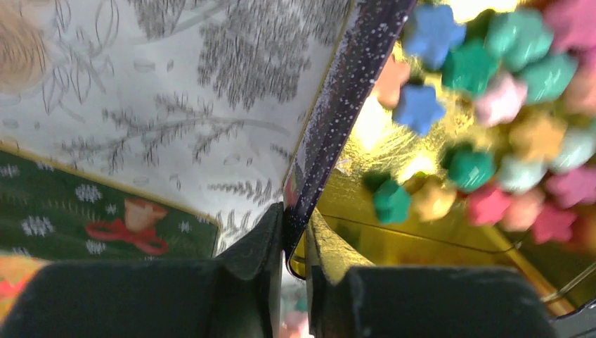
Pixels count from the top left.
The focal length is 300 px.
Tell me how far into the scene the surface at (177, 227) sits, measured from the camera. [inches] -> 6.3 inches
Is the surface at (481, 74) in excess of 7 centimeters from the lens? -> Yep
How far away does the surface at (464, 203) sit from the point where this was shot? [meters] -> 0.181 meters
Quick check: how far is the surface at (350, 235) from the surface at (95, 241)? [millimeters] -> 128 millimeters
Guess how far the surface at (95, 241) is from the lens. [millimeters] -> 130 millimeters
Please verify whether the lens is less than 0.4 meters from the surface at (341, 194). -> Yep
